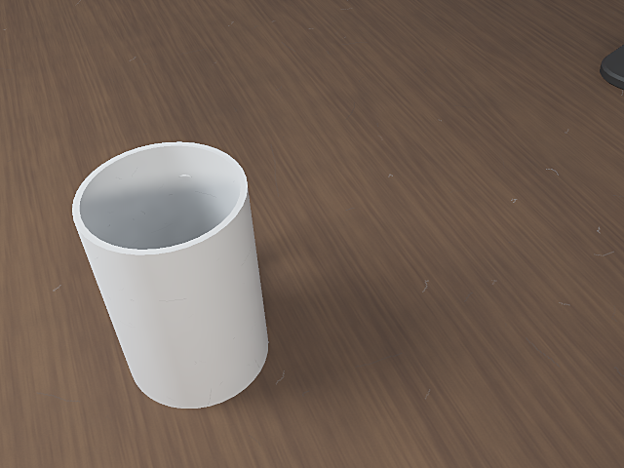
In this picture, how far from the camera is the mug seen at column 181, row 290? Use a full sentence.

The distance between the camera and the mug seen at column 181, row 290 comes out to 28.6 centimetres.

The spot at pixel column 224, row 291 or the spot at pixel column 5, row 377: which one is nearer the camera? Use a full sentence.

Comparing the spot at pixel column 224, row 291 with the spot at pixel column 5, row 377, the nearer to the camera is the spot at pixel column 224, row 291.

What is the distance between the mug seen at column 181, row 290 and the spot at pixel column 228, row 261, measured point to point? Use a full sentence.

Taking depth into account, the mug seen at column 181, row 290 and the spot at pixel column 228, row 261 are 2.3 centimetres apart.

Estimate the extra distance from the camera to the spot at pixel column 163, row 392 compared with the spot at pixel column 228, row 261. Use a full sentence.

The depth of the spot at pixel column 163, row 392 exceeds that of the spot at pixel column 228, row 261 by 4.7 centimetres.

